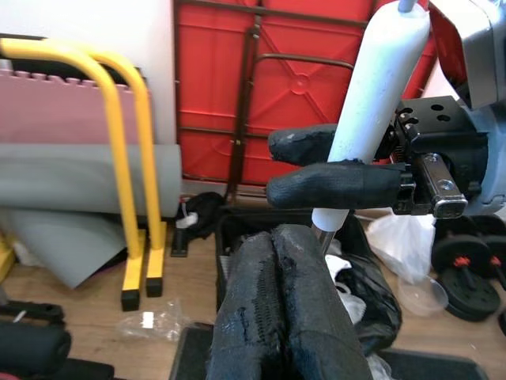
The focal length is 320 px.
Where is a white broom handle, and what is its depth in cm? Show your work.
Pixel: (371, 96)
Edge pixels: (352, 75), (402, 92)
Size in pixels = √((402 − 352)² + (92 − 75)²) = 53 px
True size ≈ 2.2 cm
Distance = focal length × true size ÷ size in pixels = 320 × 2.2 ÷ 53 = 13.3 cm
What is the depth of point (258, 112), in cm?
105.0
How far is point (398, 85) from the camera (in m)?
0.134
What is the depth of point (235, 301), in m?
0.070
